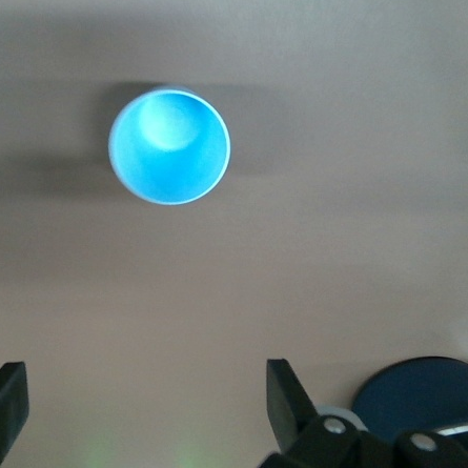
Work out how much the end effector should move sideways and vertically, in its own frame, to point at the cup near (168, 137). right 0.7 centimeters, then up 10.5 centimeters
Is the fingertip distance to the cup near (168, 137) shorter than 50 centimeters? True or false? true
